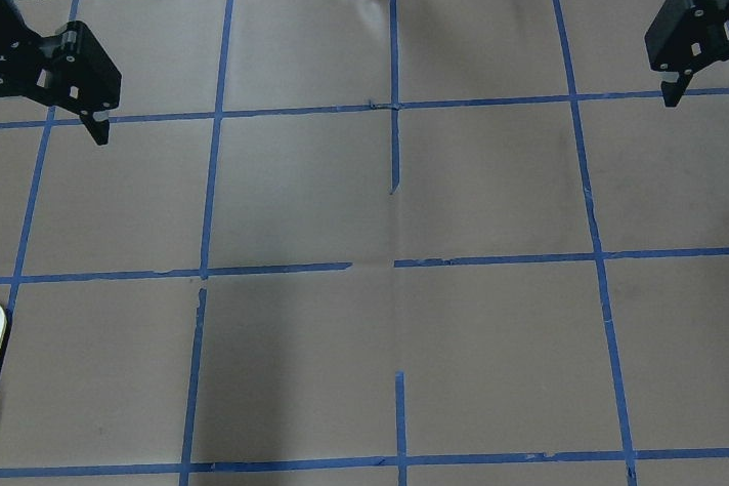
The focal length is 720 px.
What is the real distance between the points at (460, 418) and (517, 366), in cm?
9.1
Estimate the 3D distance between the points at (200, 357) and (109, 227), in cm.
22.8
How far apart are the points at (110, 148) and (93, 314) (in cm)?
24.6
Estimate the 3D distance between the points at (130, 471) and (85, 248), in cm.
29.6
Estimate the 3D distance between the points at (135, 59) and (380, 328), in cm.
55.3
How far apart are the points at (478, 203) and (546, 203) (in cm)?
8.5
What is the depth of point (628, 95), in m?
0.96
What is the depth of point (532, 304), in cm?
85.0
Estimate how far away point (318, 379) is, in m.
0.83
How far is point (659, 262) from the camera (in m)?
0.86
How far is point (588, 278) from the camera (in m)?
0.86
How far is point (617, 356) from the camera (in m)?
0.82
